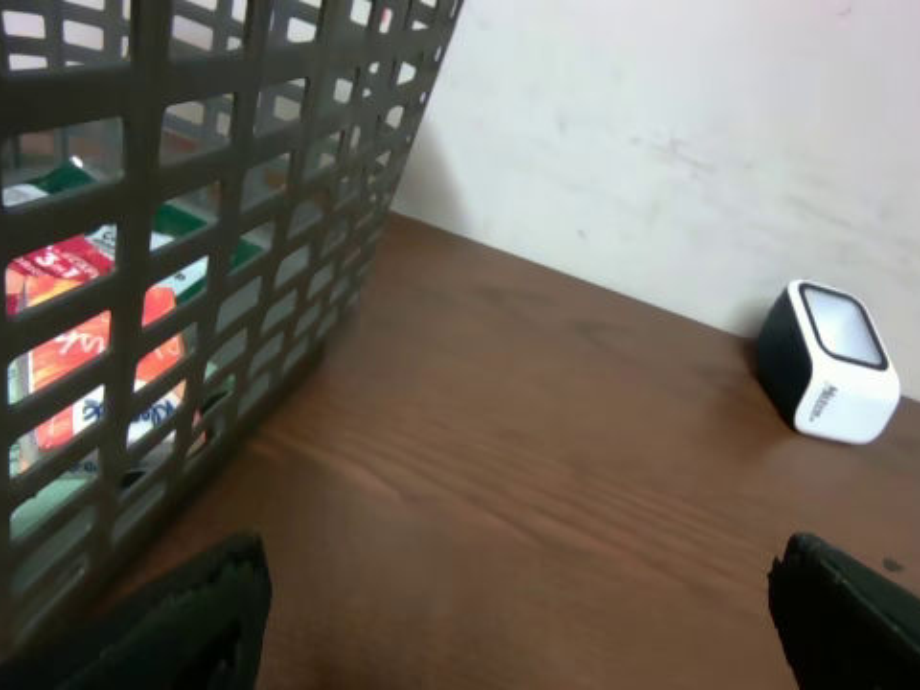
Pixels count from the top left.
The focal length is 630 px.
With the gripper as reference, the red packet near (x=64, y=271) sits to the left.
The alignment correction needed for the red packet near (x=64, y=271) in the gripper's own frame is 208 millimeters to the left and 21 millimeters down.
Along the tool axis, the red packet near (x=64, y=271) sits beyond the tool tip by 198 millimeters.
